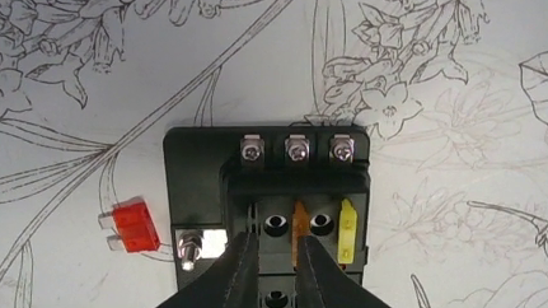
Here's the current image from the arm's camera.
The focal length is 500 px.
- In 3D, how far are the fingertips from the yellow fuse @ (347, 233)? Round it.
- 3 centimetres
